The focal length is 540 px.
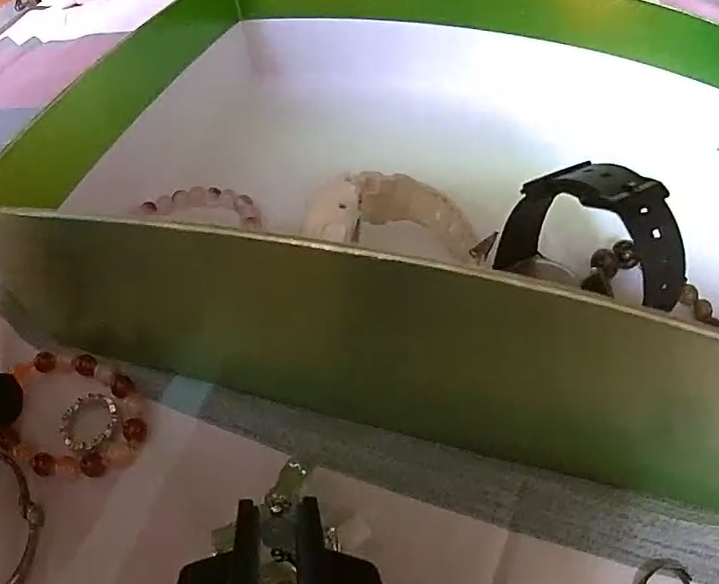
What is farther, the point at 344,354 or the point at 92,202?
the point at 92,202

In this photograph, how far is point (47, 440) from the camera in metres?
0.15

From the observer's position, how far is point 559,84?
0.25m

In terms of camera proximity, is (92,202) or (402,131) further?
(402,131)

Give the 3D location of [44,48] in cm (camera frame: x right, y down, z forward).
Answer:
(-28.3, -24.6, 41.5)

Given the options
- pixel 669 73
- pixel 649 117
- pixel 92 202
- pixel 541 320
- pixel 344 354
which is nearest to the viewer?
pixel 541 320

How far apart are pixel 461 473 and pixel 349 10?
0.749 ft

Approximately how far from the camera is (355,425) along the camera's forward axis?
155mm

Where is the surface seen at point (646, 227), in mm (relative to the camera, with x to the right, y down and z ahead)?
(71, -18, 120)

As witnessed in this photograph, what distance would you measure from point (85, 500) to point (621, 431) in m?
0.15

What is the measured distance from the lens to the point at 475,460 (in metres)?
0.15

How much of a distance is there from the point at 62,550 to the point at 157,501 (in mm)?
35

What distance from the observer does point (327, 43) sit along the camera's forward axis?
10.78 inches

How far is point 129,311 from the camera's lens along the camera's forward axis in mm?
144

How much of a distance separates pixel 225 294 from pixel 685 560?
14.6 centimetres

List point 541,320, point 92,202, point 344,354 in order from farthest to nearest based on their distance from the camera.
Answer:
point 92,202 > point 344,354 > point 541,320

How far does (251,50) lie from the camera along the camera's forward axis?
286mm

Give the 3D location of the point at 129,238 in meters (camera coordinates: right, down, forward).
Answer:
(-0.052, -0.013, 0.116)

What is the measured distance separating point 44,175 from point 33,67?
321mm

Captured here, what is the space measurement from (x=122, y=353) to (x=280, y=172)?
10.8 centimetres

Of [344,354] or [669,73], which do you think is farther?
[669,73]

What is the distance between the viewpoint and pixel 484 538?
13.1 cm

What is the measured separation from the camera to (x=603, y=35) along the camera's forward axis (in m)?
0.23
